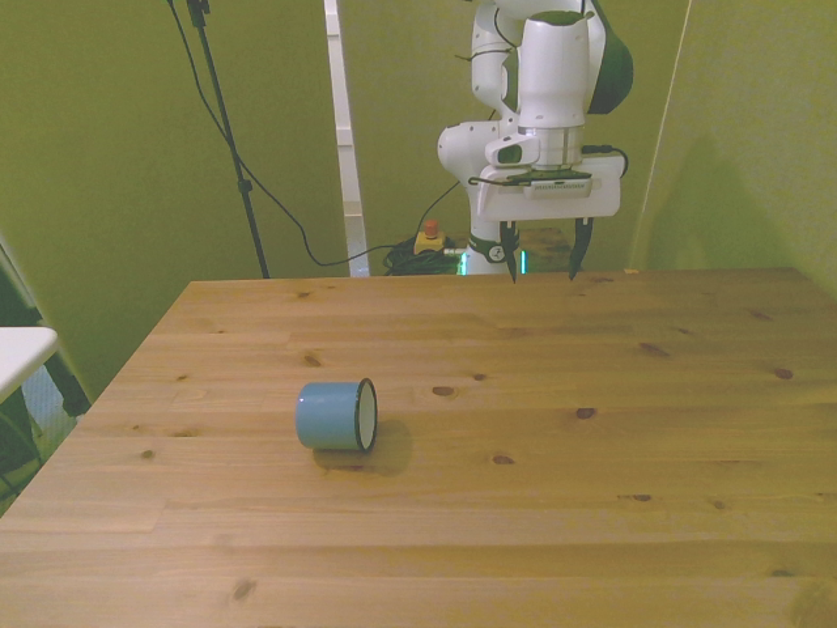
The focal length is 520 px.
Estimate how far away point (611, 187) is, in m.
0.699
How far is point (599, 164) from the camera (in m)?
0.687
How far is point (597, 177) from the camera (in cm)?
69.6
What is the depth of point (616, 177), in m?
0.693
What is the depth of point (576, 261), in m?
0.754
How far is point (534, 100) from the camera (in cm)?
64.2
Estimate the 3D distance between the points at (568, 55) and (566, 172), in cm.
14.1
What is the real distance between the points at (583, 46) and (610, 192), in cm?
18.9
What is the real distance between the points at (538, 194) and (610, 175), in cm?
9.7
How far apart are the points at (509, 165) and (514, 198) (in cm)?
5.0
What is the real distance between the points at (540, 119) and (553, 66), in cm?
6.1
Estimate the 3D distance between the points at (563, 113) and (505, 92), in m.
0.102
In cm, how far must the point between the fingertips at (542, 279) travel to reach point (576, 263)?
5.5
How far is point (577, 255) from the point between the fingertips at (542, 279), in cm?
6.2
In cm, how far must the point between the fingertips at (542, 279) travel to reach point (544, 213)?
10.8
